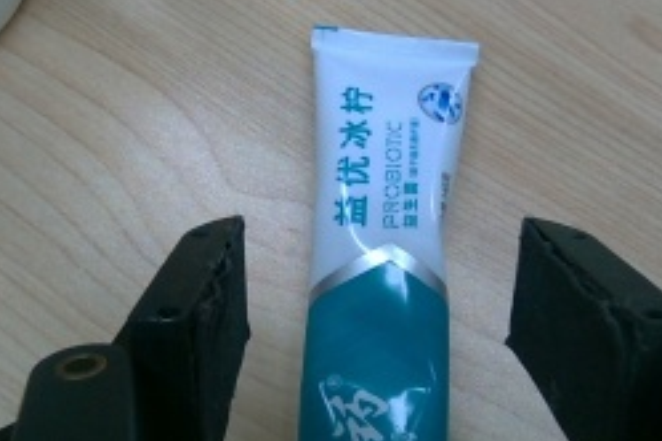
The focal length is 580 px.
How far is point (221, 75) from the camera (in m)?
0.165
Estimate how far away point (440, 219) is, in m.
0.140
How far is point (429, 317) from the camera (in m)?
0.133
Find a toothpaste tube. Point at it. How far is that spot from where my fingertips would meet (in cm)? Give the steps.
Where the fingertips would meet: at (377, 256), depth ≈ 11.2 cm
Toothpaste tube: at (392, 81), depth ≈ 15.1 cm
Ahead = object depth - fingertip depth = 15.1 - 11.2 = 3.9 cm
Right of the fingertips ≈ 0.7 cm
Down from the fingertips ≈ -4.4 cm
Total distance = √(ahead² + right² + down²) = √(3.9² + 0.7² + (-4.4)²) = 5.9 cm
